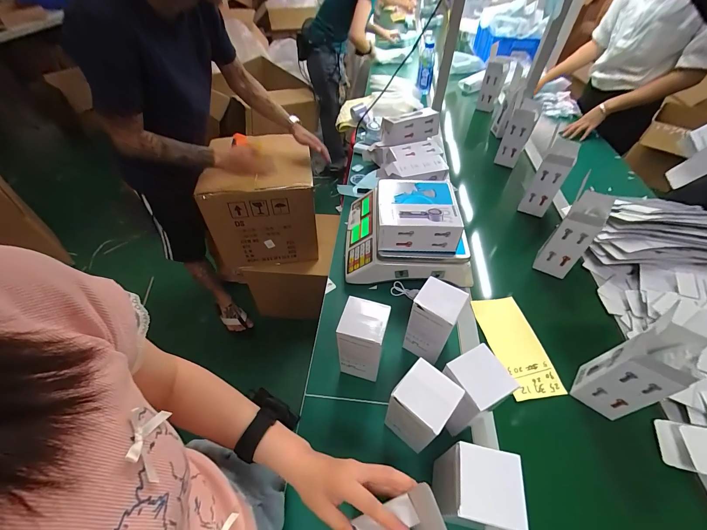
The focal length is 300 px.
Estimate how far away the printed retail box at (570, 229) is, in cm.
70.3
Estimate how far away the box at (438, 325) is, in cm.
54.8
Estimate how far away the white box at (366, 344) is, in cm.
53.3
